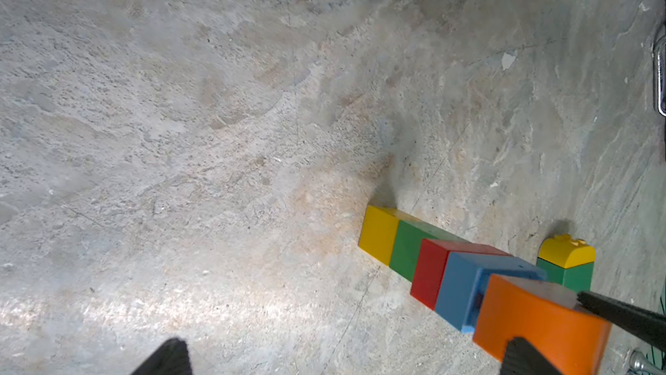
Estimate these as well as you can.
**Project the fingertip-to-upright lego tower at pixel (x=428, y=263) vector onto the approach axis: how long is it?**
94 millimetres

